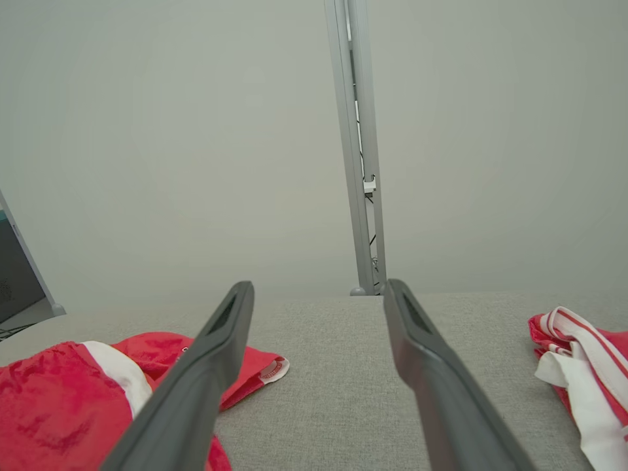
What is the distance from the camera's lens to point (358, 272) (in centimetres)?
77.6

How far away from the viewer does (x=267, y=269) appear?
815 mm

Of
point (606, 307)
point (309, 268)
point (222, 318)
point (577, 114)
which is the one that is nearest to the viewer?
point (222, 318)

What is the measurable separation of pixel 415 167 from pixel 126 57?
2.204ft

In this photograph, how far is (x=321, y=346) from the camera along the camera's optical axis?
36.5 centimetres

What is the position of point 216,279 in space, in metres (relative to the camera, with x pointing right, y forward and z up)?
(-0.255, 0.853, -0.115)

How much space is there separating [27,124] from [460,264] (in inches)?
43.96

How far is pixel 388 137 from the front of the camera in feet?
2.190

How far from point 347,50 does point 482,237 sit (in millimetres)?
477

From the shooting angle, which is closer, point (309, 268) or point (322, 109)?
point (322, 109)

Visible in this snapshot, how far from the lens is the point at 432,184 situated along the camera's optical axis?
68.0 cm

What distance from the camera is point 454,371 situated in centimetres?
7.2

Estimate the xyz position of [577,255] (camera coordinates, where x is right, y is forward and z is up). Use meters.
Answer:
(0.551, 0.665, -0.042)

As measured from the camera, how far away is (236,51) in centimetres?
65.6

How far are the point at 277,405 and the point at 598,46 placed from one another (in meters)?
0.748

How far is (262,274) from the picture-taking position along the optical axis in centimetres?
82.2

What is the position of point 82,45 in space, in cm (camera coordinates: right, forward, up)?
(-51.9, 70.5, 42.6)

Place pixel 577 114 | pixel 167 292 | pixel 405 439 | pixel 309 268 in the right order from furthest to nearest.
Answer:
pixel 167 292 → pixel 309 268 → pixel 577 114 → pixel 405 439

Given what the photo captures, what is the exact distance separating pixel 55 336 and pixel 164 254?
36.6 cm

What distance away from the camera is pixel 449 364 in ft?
0.241

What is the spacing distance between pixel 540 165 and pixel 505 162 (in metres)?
0.064

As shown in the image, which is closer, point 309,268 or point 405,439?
point 405,439

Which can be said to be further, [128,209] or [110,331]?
[128,209]
